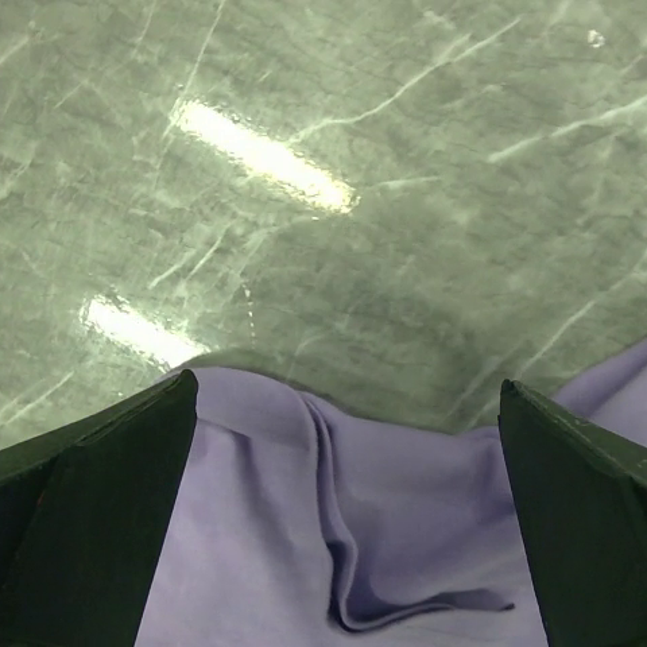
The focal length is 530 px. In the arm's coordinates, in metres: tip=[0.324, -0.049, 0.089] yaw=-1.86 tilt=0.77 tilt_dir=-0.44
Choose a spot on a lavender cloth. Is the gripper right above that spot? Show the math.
Lavender cloth: pixel (305, 506)
Where the gripper would land: (329, 345)
Offset right in the image ≈ -0.011 m
Offset up in the image ≈ -0.065 m
Image right, in the arm's axes = (cos(yaw), sin(yaw)) = (cos(-1.86), sin(-1.86)) = (-0.285, -0.958)
Image up, in the arm's axes = (-sin(yaw), cos(yaw)) = (0.958, -0.285)
Move = offset right × image right + offset up × image up = -0.011 × (-0.285, -0.958) + (-0.065) × (0.958, -0.285) = (-0.059, 0.029) m
Target = tip + move = (0.324, -0.049) + (-0.059, 0.029) = (0.265, -0.020) m
Distance to move = √((-0.059)² + 0.029²) = 0.066 m
Lined up (within 0.02 m)? 0.066 ≥ 0.02, so no
